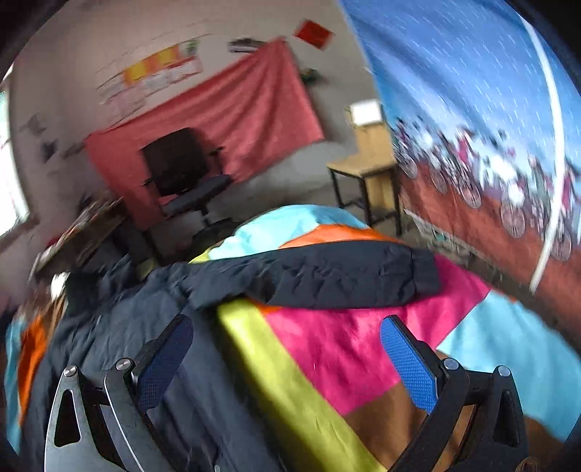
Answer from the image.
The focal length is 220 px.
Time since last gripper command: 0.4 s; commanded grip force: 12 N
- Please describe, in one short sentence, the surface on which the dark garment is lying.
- The garment is lying on a multicoloured cloth with pink, light blue, yellow-green, orange and brown areas.
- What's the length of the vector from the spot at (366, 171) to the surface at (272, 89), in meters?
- Roughly 1.29 metres.
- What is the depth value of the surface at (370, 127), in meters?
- Roughly 1.10 metres.
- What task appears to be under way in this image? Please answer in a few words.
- Handling or folding a dark garment
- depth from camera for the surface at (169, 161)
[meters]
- Roughly 1.39 metres.
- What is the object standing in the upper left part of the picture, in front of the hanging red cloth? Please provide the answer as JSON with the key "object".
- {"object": "black office chair"}
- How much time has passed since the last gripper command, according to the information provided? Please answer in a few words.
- 0.4 s
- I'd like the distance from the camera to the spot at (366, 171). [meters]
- Roughly 0.92 metres.
